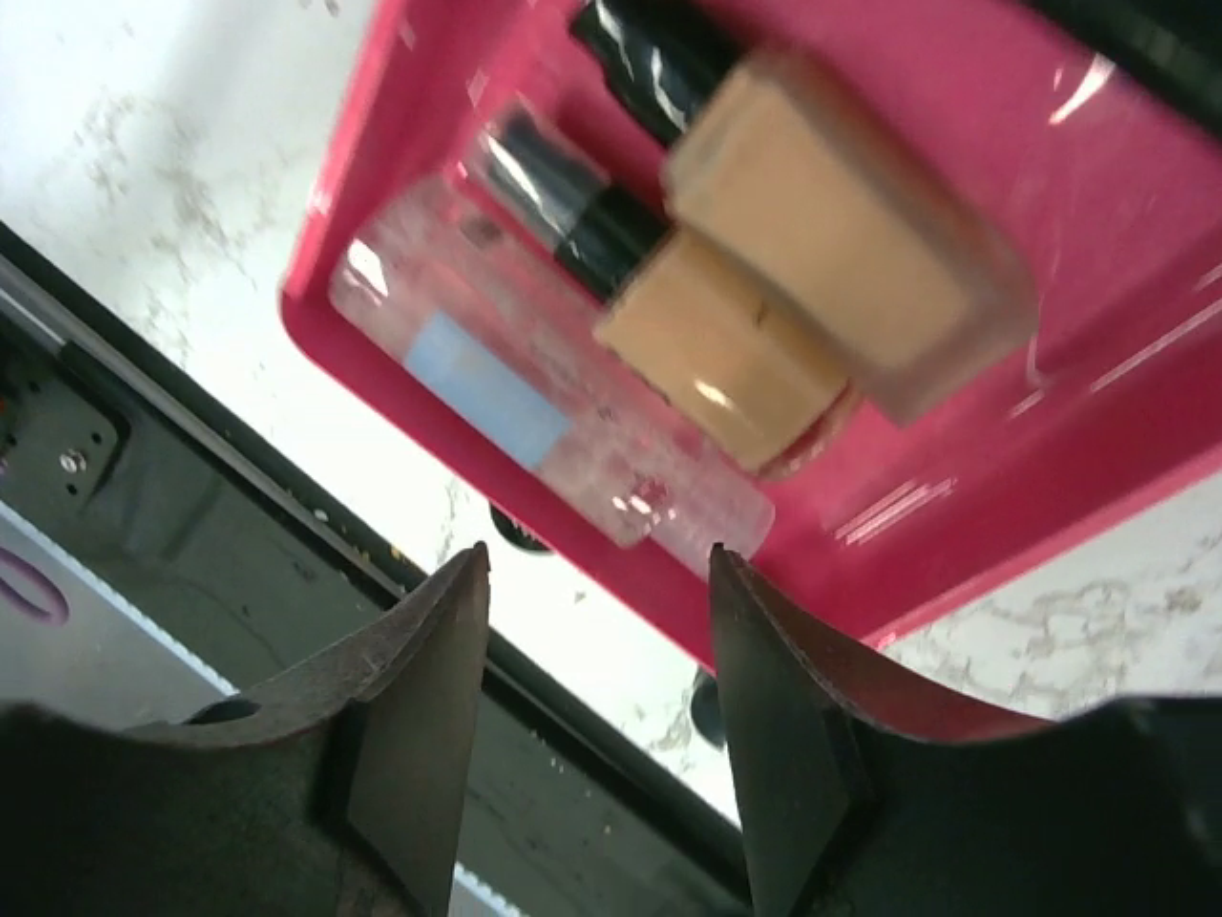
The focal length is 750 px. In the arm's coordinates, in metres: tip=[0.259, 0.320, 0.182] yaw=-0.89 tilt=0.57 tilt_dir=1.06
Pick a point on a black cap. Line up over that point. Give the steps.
Black cap: at (663, 56)
Spot straight below the gripper: (628, 506)
Error right in the image ≈ 0.008 m
Error up in the image ≈ 0.094 m
Image right, in the arm's axes = (cos(yaw), sin(yaw)) = (cos(-0.89), sin(-0.89)) = (0.629, -0.777)
Image up, in the arm's axes = (-sin(yaw), cos(yaw)) = (0.777, 0.629)
Move = error right * image right + error up * image up = 0.008 * (0.629, -0.777) + 0.094 * (0.777, 0.629) = (0.078, 0.053) m
Target = tip + move = (0.259, 0.320) + (0.078, 0.053) = (0.337, 0.373) m
Distance to move = sqrt(0.078^2 + 0.053^2) = 0.094 m
Lined up to begin with (within 0.02 m)? 0.094 >= 0.02, so no
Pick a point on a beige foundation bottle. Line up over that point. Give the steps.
Beige foundation bottle: at (783, 170)
Spot straight below the gripper: (628, 506)
Error right in the image ≈ 0.031 m
Error up in the image ≈ 0.074 m
Image right, in the arm's axes = (cos(yaw), sin(yaw)) = (cos(-0.89), sin(-0.89)) = (0.629, -0.777)
Image up, in the arm's axes = (-sin(yaw), cos(yaw)) = (0.777, 0.629)
Move = error right * image right + error up * image up = 0.031 * (0.629, -0.777) + 0.074 * (0.777, 0.629) = (0.077, 0.022) m
Target = tip + move = (0.259, 0.320) + (0.077, 0.022) = (0.336, 0.342) m
Distance to move = sqrt(0.077^2 + 0.022^2) = 0.080 m
Lined up to begin with (within 0.02 m)? 0.080 >= 0.02, so no
